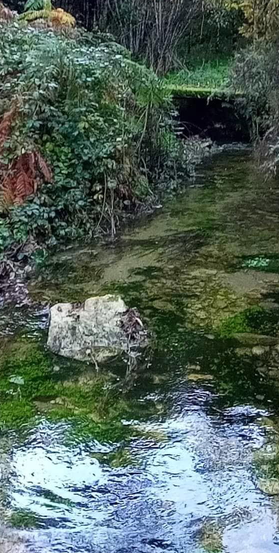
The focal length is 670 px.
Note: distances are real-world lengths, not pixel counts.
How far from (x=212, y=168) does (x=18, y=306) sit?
581cm

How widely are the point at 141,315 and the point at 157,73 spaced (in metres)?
10.7

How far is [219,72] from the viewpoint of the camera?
15.3 metres

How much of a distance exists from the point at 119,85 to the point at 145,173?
1.30m

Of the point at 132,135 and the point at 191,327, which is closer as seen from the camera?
the point at 191,327

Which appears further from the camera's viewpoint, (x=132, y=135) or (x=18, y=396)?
(x=132, y=135)

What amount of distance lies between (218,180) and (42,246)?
154 inches

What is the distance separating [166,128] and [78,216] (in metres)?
2.47

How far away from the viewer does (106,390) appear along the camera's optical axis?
4.01m

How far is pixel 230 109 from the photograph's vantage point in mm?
12520

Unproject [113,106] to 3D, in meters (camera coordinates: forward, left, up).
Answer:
(7.23, 0.29, 1.87)

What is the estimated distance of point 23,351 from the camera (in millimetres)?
4506

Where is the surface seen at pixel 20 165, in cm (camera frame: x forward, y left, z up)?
(639, 115, 107)

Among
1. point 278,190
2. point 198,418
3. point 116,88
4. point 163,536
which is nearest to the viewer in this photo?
point 163,536

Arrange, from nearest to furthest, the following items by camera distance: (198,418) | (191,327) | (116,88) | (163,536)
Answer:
(163,536) < (198,418) < (191,327) < (116,88)

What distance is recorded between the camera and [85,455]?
3430mm

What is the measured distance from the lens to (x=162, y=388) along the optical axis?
4016mm

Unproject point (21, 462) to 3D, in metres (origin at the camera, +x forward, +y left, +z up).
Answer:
(3.41, 0.58, -0.92)

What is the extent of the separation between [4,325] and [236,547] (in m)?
2.64

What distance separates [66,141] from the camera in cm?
680

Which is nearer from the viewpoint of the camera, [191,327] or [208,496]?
[208,496]

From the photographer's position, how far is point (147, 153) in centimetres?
850

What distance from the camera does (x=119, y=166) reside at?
7265 mm
